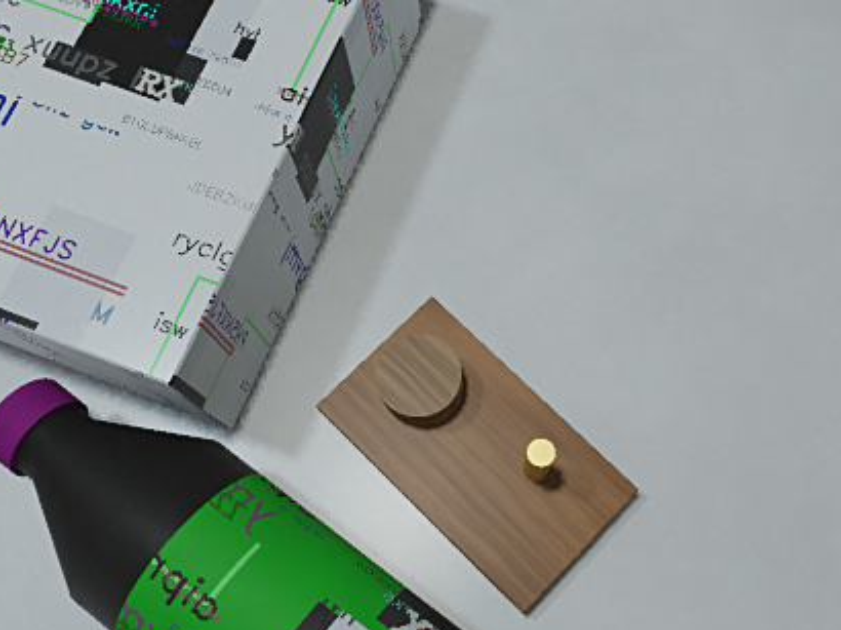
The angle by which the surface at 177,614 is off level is 20 degrees.
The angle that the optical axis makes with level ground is 71 degrees.
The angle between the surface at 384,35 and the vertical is 0 degrees.
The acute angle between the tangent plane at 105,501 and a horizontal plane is 25 degrees.
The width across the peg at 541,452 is 9 mm.
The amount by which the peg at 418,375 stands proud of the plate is 16 mm.
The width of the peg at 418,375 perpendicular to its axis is 29 mm.
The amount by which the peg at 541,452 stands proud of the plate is 34 mm.
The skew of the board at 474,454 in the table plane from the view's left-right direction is 46 degrees.
